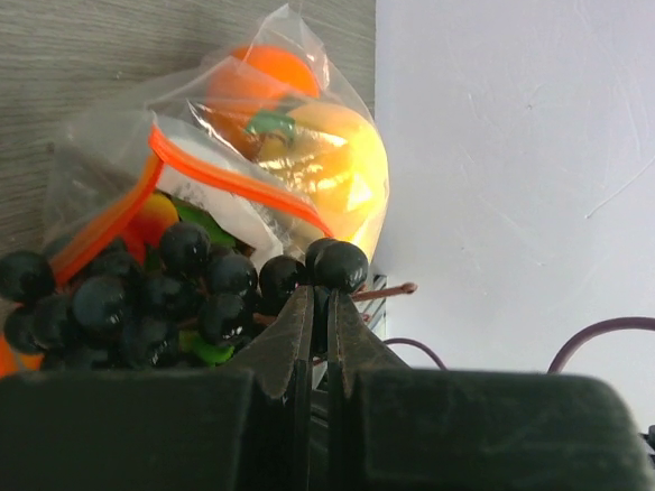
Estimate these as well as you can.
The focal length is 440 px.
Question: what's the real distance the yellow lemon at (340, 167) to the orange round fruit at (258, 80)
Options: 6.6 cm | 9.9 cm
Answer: 6.6 cm

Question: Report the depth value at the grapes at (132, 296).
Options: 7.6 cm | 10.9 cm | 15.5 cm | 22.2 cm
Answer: 15.5 cm

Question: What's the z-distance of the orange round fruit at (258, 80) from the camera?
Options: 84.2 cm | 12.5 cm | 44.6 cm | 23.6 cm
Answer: 23.6 cm

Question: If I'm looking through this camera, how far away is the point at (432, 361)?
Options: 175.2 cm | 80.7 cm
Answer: 80.7 cm

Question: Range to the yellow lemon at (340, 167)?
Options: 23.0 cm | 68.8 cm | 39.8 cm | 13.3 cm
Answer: 23.0 cm

